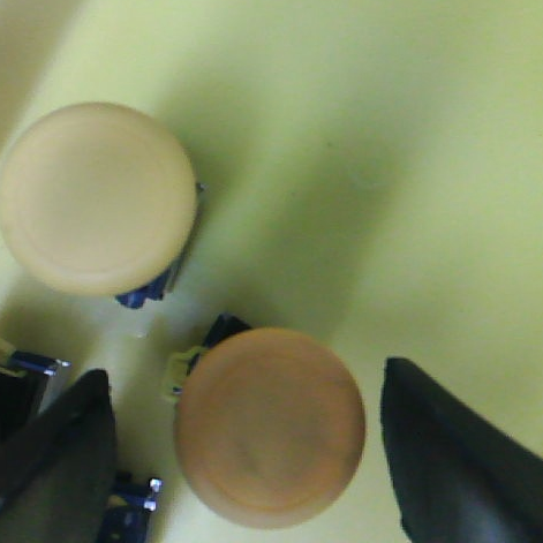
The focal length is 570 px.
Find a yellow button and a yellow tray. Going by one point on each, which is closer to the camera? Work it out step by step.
Yellow button: at (97, 188), depth ≈ 11.1 cm
Yellow tray: at (401, 150), depth ≈ 19.3 cm
Depths: 11.1 < 19.3
Answer: yellow button
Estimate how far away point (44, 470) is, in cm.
7.9
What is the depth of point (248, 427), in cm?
11.1
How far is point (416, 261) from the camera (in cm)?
19.1
